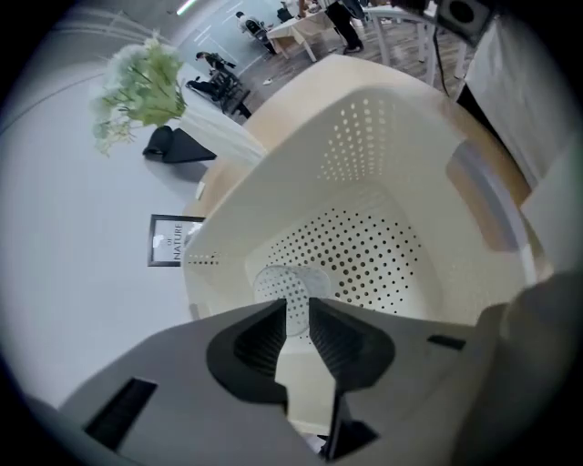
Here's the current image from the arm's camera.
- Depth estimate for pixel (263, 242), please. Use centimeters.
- 27.9 cm
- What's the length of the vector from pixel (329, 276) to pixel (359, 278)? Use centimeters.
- 4.9 cm
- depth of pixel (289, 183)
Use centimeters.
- 16.9 cm
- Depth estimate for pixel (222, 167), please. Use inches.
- 17.3 in
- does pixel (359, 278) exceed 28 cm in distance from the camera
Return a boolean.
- false
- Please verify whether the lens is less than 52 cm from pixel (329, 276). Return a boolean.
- true
